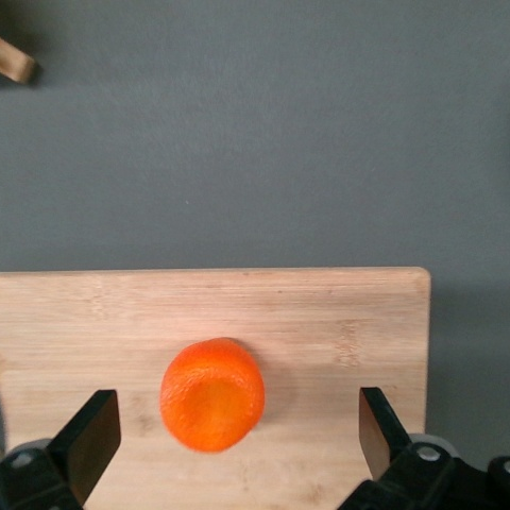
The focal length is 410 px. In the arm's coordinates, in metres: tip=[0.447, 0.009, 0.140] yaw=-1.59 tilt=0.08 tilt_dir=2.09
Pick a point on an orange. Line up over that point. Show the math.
Orange: at (213, 398)
Spot straight below the gripper: (265, 320)
Gap right in the image ≈ -0.030 m
Gap up in the image ≈ -0.038 m
Image right, in the arm's axes = (cos(yaw), sin(yaw)) = (cos(-1.59), sin(-1.59)) = (-0.019, -1.000)
Image up, in the arm's axes = (-sin(yaw), cos(yaw)) = (1.000, -0.019)
Move = gap right · image right + gap up · image up = -0.030 · (-0.019, -1.000) + (-0.038) · (1.000, -0.019) = (-0.037, 0.031) m
New position = tip + move = (0.447, 0.009) + (-0.037, 0.031) = (0.410, 0.040) m
Length of the move = √((-0.037)² + 0.031²) = 0.048 m
Lined up already (within 0.02 m)? 0.048 ≥ 0.02, so no
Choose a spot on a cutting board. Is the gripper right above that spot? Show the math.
Cutting board: at (330, 332)
Spot straight below the gripper: (265, 320)
Gap right in the image ≈ 0.047 m
Gap up in the image ≈ -0.009 m
Image right, in the arm's axes = (cos(yaw), sin(yaw)) = (cos(-1.59), sin(-1.59)) = (-0.019, -1.000)
Image up, in the arm's axes = (-sin(yaw), cos(yaw)) = (1.000, -0.019)
Move = gap right · image right + gap up · image up = 0.047 · (-0.019, -1.000) + (-0.009) · (1.000, -0.019) = (-0.010, -0.047) m
New position = tip + move = (0.447, 0.009) + (-0.010, -0.047) = (0.437, -0.038) m
Length of the move = √((-0.010)² + (-0.047)²) = 0.048 m
Lined up (within 0.02 m)? 0.048 ≥ 0.02, so no
